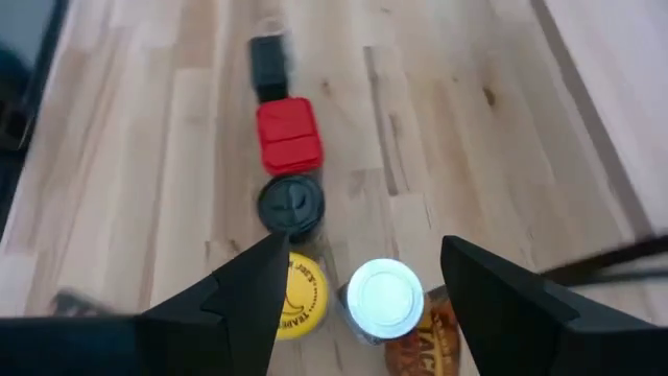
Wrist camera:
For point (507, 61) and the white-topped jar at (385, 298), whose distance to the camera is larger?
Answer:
Point (507, 61).
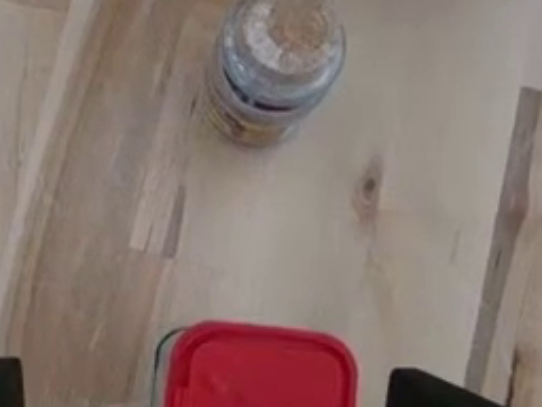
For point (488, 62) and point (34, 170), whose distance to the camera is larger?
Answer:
Point (488, 62).
